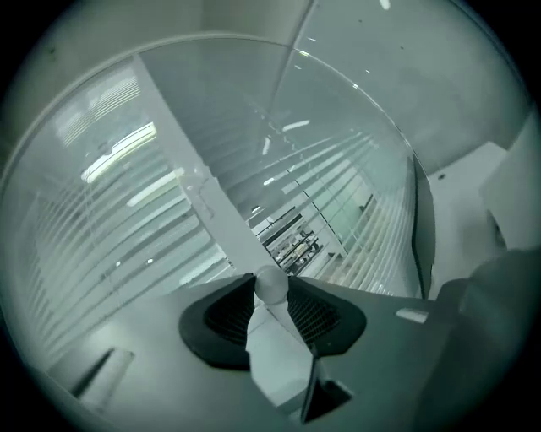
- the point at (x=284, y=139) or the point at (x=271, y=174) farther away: the point at (x=284, y=139)
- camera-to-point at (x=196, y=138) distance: 0.155 meters
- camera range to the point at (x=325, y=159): 0.222 meters
